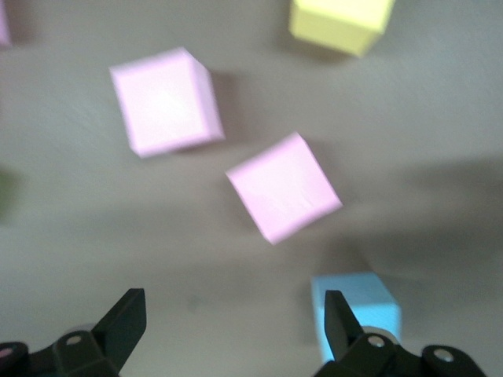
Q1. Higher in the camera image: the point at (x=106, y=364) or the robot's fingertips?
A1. the robot's fingertips

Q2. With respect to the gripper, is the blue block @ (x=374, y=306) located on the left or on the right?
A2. right

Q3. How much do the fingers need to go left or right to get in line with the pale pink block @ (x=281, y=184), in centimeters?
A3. right 3.1 centimeters

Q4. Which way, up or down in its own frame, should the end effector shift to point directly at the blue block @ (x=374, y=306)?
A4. down

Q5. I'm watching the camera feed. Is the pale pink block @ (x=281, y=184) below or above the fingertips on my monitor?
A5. above

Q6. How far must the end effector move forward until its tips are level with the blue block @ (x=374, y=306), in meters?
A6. 0.068 meters

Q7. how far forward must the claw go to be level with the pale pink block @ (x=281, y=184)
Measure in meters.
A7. 0.067 meters

